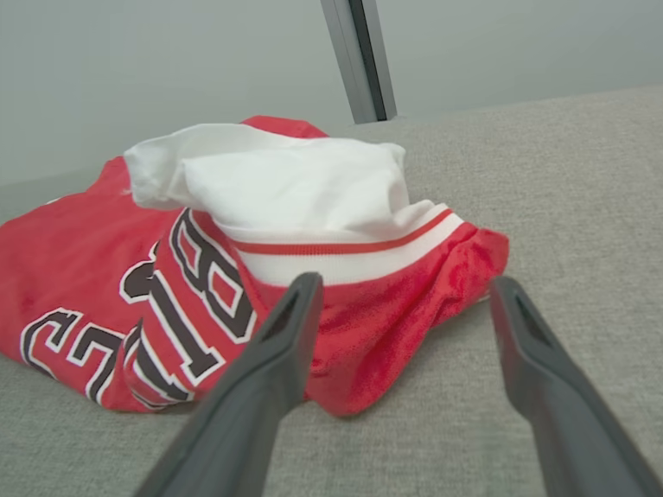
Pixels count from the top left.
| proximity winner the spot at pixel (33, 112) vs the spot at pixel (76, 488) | the spot at pixel (76, 488) |
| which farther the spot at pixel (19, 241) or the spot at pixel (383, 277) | the spot at pixel (19, 241) |
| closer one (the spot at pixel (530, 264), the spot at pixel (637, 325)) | the spot at pixel (637, 325) |
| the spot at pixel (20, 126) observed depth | 82.8 cm |
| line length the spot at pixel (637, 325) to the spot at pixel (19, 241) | 32.8 cm |
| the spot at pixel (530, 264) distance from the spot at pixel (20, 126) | 92.5 cm |
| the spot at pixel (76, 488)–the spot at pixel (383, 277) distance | 13.4 cm |
